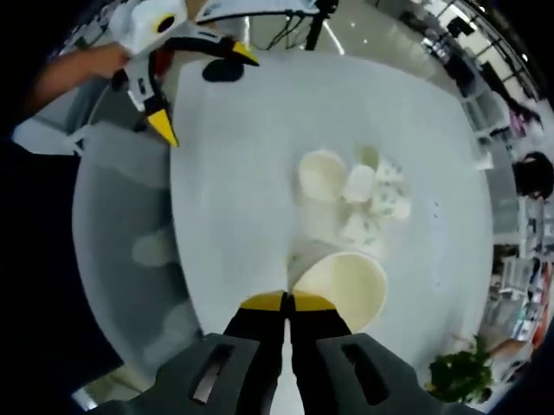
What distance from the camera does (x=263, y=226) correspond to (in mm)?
308

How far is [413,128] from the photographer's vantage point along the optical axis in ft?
1.26

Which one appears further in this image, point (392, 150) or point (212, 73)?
point (392, 150)

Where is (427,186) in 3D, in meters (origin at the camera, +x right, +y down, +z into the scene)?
(0.364, -0.063, 0.371)

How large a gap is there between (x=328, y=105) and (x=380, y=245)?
1.005 feet

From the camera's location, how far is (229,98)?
32.0cm

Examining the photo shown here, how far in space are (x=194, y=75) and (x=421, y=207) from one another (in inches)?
25.34

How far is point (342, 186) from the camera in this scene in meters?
0.25

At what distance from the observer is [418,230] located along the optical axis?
35.4 cm

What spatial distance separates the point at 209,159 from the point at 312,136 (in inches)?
7.81

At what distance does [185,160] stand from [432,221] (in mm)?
583

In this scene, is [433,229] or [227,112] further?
[433,229]

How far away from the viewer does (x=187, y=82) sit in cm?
30.9

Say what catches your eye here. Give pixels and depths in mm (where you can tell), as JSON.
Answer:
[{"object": "pale paper cups", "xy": [355, 186], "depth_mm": 253}, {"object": "paper cup", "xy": [339, 289]}, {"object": "desk", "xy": [234, 199], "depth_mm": 305}]

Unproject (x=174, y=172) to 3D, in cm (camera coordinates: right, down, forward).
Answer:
(-21.0, -7.1, 29.2)

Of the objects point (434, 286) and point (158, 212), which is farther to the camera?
point (434, 286)

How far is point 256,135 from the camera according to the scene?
0.32 metres

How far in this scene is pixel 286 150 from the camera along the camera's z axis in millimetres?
326
